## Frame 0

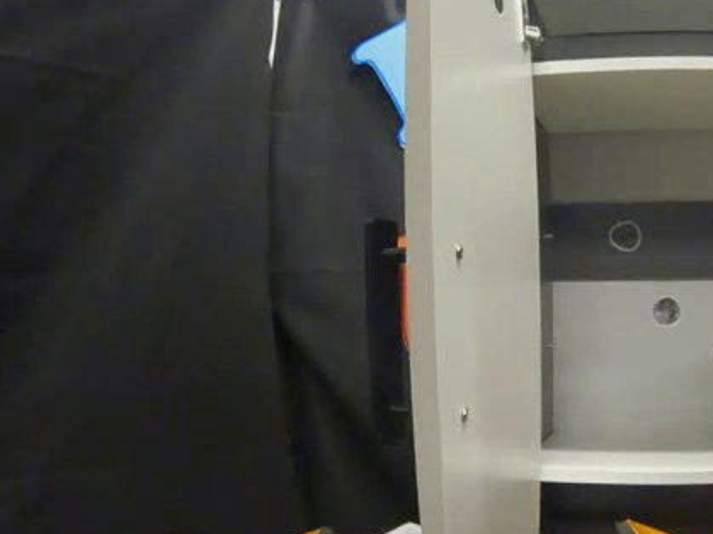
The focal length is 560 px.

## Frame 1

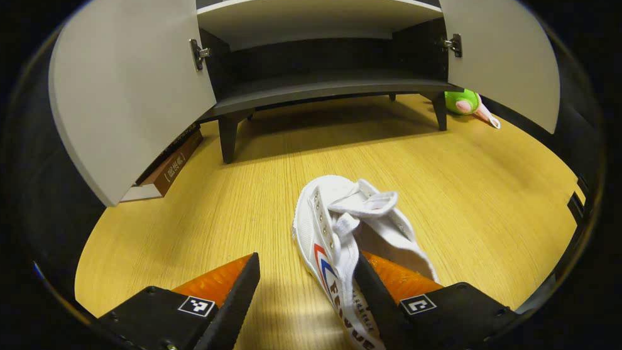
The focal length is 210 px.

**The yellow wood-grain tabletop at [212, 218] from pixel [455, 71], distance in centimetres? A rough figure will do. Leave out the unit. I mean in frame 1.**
48

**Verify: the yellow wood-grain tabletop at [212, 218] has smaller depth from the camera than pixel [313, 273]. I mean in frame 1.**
No

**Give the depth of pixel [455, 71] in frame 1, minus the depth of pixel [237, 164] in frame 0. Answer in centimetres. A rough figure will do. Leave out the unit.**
-74

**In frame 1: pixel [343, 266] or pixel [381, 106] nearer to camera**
pixel [343, 266]

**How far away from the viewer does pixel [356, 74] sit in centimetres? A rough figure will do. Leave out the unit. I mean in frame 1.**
35

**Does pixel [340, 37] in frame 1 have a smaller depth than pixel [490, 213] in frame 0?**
No

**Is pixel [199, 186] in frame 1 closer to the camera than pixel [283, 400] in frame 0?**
Yes

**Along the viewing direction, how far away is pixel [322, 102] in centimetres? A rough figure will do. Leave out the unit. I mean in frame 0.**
105

